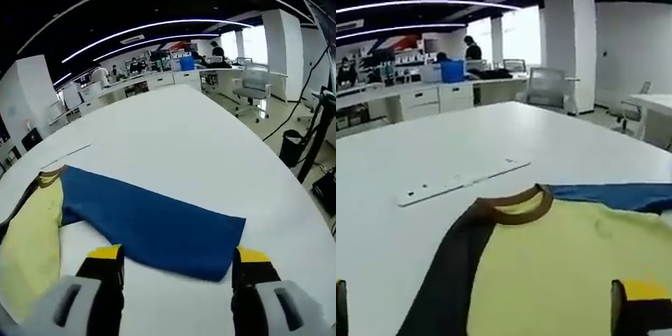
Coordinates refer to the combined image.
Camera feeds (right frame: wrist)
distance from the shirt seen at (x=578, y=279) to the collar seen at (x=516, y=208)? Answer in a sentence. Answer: Measured in 3D, the distance from the shirt seen at (x=578, y=279) to the collar seen at (x=516, y=208) is 15 cm.
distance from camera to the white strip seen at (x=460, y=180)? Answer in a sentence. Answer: Measured from the camera, the white strip seen at (x=460, y=180) is 45 cm away.
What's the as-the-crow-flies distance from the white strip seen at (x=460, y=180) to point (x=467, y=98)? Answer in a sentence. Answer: The distance from the white strip seen at (x=460, y=180) to point (x=467, y=98) is 210 cm.
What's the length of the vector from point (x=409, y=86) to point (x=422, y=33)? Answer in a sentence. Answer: The segment joining point (x=409, y=86) and point (x=422, y=33) has a length of 463 cm.
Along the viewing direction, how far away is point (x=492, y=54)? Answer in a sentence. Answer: The estimated depth of point (x=492, y=54) from the camera is 628 cm.
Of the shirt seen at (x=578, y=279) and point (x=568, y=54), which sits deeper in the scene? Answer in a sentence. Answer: Between the shirt seen at (x=578, y=279) and point (x=568, y=54), the one lying at greater depth is point (x=568, y=54).
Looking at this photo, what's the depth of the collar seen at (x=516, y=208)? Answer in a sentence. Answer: The camera is separated from the collar seen at (x=516, y=208) by 36 cm.
